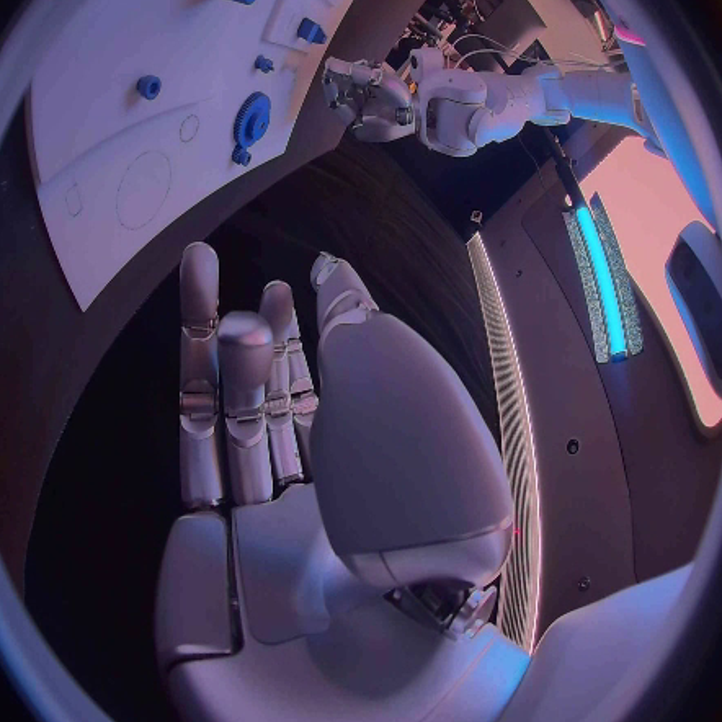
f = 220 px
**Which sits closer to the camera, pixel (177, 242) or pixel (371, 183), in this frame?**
pixel (177, 242)

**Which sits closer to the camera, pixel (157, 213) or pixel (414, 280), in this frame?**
pixel (157, 213)

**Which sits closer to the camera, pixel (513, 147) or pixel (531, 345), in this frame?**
pixel (531, 345)

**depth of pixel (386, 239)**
1.33 meters

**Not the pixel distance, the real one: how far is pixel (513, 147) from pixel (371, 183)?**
2.04 meters

